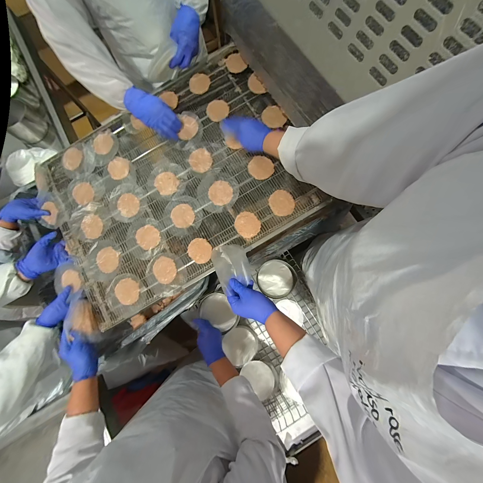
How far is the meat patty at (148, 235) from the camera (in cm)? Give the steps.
Endpoints: (139, 228), (156, 246)
Physical span ≈ 7.4 cm
Span in pixels = √((156 − 139)² + (246 − 228)²) = 25 px
Focal length ≈ 210 px
Distance = focal length × physical span / span in pixels = 210 × 7.4 / 25 = 62.2 cm
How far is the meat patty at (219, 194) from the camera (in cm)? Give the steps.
Endpoints: (220, 180), (220, 206)
Physical span ≈ 7.6 cm
Span in pixels = 206 − 180 = 26 px
Distance = focal length × physical span / span in pixels = 210 × 7.6 / 26 = 61.4 cm
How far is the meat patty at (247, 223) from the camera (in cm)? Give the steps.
Endpoints: (246, 211), (246, 239)
Physical span ≈ 8.0 cm
Span in pixels = 239 − 211 = 28 px
Distance = focal length × physical span / span in pixels = 210 × 8.0 / 28 = 60.0 cm
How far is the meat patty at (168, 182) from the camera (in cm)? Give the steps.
Endpoints: (153, 183), (179, 183)
Physical span ≈ 7.9 cm
Span in pixels = 179 − 153 = 26 px
Distance = focal length × physical span / span in pixels = 210 × 7.9 / 26 = 63.8 cm
